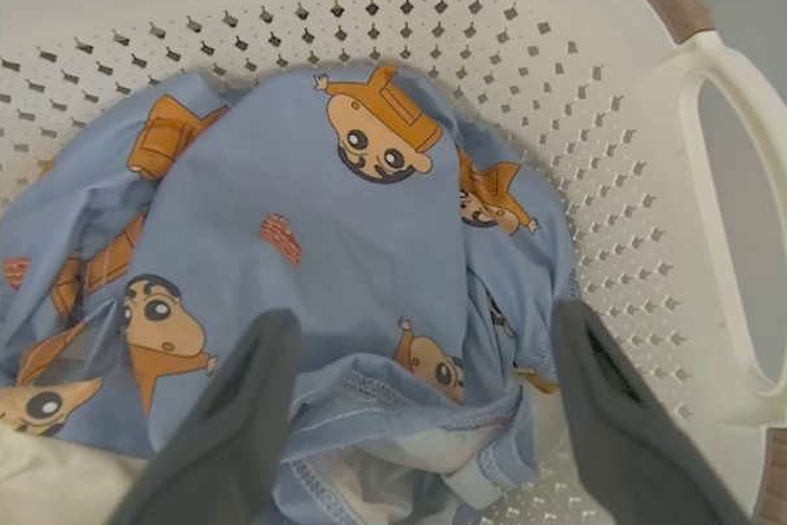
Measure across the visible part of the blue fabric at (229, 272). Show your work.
True size ≈ 19.3 cm
Edges: (91, 124), (457, 516)
Size in pixels = √((457 - 91)² + (516 - 124)²) = 536 px
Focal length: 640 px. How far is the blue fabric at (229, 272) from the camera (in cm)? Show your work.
Distance = focal length · true size / size in pixels = 640 · 19.3 / 536 = 23.0 cm
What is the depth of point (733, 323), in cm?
18.5
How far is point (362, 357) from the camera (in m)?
0.220
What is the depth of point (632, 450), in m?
0.077
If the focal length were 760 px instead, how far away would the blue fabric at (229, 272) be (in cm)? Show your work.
Distance = focal length · true size / size in pixels = 760 · 19.3 / 536 = 27.4 cm
